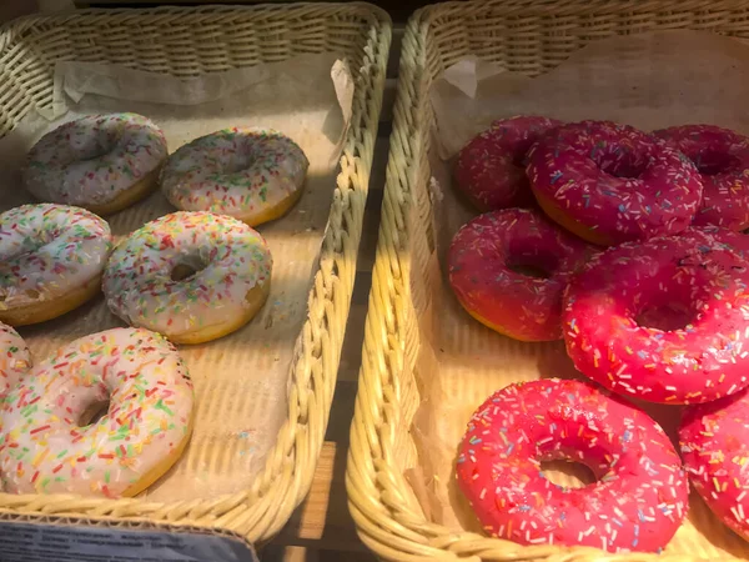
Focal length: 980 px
depth from camera for the donut located at (586,440)
Use cm.
Answer: 42.7
The donut located at (586,440) is how far from the surface at (111,277) (cm)?
Answer: 24.8
Which would the camera see as farther away: the surface at (64,321) or the surface at (636,350)?
Answer: surface at (64,321)
what is distance of the surface at (647,229) to the camera
Use cm.
Answer: 46.8
What distance separates the surface at (111,277) from the camera (cm)?
Answer: 50.1
From the surface at (647,229), how far is the surface at (64,321) (cm)?
Answer: 30.0
